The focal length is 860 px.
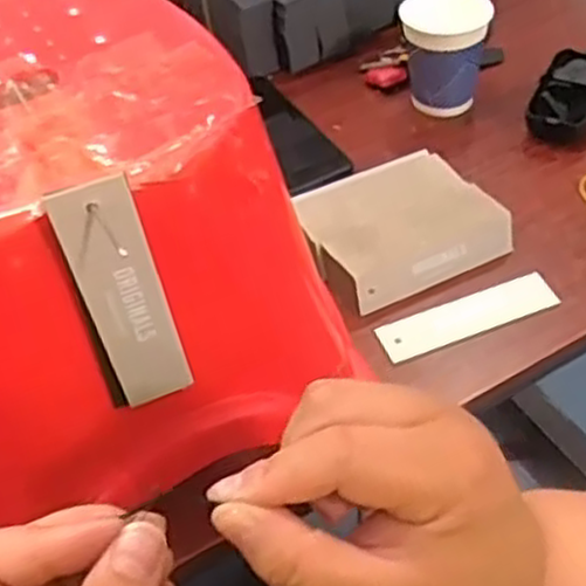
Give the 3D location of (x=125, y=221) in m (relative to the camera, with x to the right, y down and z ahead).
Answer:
(-0.066, -0.029, 0.348)

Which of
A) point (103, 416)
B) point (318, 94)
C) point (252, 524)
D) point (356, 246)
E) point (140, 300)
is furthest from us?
point (318, 94)

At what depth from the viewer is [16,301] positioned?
14.46 inches

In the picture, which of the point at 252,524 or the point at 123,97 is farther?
the point at 123,97

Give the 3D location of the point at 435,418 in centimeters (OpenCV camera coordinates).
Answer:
(4.5, 3.9, 26.8)

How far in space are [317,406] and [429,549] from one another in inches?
2.17

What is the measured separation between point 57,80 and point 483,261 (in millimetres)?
331

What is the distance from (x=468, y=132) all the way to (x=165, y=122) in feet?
1.34

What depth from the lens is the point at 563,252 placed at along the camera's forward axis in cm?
61.9

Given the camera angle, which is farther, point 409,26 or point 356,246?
point 409,26

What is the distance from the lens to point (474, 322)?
0.58 meters

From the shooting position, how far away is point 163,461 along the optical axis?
44.1 centimetres

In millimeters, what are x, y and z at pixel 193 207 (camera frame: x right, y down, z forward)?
(-44, -38, 383)

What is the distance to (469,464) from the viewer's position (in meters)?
0.26

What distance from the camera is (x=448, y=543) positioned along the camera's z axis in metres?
0.26

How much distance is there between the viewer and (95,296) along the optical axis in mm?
366

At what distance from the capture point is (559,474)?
4.362 ft

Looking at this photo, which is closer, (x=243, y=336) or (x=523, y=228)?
(x=243, y=336)

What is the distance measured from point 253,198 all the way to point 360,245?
0.20 meters

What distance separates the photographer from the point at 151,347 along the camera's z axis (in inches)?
15.67

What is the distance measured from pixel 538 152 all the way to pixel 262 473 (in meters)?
0.52

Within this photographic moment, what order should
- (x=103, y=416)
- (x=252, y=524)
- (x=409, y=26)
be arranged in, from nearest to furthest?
(x=252, y=524), (x=103, y=416), (x=409, y=26)

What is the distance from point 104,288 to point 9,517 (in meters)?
0.14
